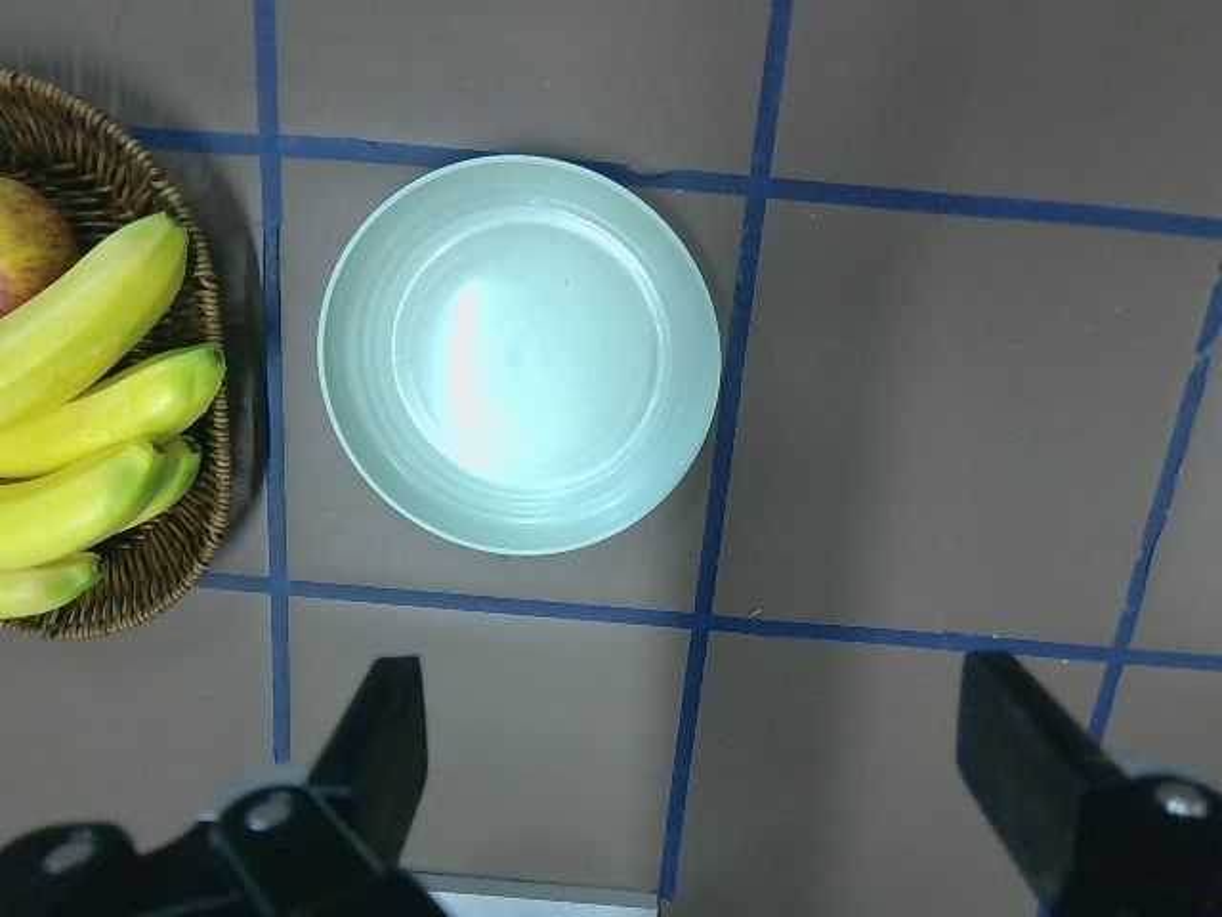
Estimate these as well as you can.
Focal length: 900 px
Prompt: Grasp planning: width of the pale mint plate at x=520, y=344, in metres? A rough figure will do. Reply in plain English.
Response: I'd put it at 0.20 meters.

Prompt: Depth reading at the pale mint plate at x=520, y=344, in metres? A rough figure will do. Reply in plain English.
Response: Estimated at 0.45 meters.

